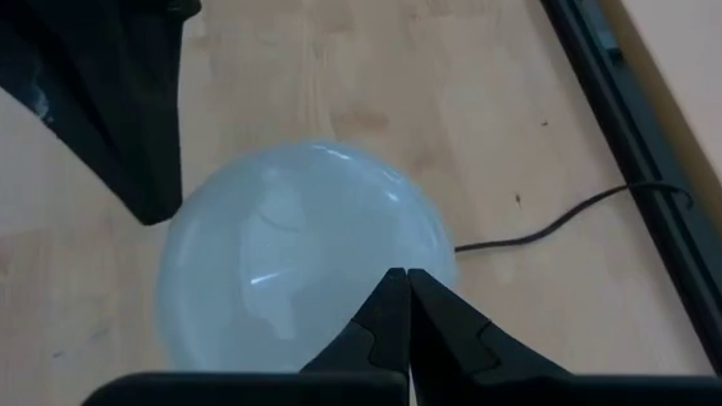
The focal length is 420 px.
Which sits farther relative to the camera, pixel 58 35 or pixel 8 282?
pixel 8 282

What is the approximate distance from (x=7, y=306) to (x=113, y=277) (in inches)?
2.71

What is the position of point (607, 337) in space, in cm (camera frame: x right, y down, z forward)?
(16.8, 9.2, 28.0)

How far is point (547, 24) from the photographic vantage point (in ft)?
1.206

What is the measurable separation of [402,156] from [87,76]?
229mm

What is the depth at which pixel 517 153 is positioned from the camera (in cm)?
32.5

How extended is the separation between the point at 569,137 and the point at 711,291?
5.67 inches

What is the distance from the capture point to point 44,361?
0.872ft

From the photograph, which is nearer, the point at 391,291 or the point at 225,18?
the point at 391,291

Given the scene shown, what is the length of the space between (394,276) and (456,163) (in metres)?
0.235

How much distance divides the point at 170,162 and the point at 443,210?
0.211 m

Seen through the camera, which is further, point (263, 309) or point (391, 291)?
point (263, 309)

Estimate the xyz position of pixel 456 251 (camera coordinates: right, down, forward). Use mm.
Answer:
(68, 35, 297)

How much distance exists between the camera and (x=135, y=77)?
0.127 meters

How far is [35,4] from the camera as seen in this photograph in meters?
0.115

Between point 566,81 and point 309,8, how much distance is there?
227 millimetres

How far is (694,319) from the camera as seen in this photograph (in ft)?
0.923

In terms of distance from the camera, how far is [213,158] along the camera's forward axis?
31.6cm

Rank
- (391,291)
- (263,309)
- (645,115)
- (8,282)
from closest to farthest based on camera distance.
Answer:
(391,291), (263,309), (8,282), (645,115)

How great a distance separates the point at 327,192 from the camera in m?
0.126

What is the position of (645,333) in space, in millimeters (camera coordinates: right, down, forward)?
(196, 90, 282)

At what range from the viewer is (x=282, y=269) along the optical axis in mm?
119

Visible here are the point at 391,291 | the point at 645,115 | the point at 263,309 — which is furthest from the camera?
the point at 645,115
